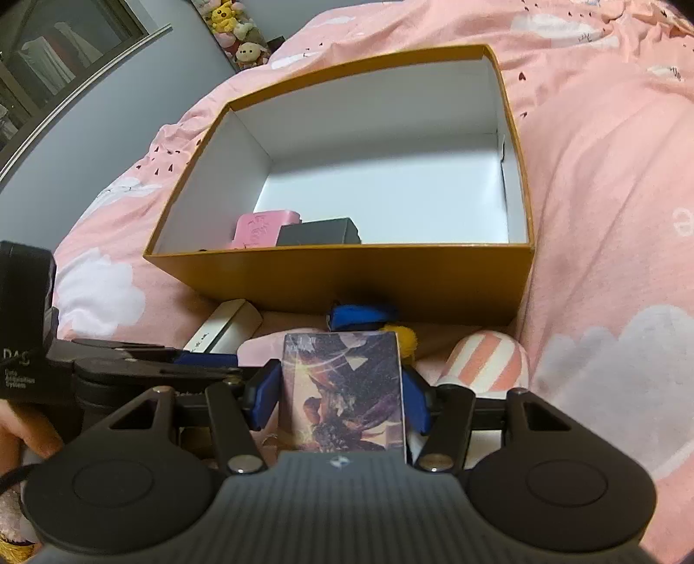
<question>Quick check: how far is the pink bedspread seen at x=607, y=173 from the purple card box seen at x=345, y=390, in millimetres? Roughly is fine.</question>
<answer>199mm</answer>
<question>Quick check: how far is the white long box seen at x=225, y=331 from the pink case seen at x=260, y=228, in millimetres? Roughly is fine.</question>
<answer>127mm</answer>
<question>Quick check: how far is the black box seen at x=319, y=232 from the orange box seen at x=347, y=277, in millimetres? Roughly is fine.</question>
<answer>99mm</answer>
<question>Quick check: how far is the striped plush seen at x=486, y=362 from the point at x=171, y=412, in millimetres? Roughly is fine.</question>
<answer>150mm</answer>
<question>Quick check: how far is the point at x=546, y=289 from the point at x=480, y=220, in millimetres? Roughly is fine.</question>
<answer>118mm</answer>
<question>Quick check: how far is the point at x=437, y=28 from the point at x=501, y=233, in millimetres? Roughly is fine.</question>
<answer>431mm</answer>
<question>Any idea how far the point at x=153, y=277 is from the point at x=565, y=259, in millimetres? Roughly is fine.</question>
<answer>353mm</answer>
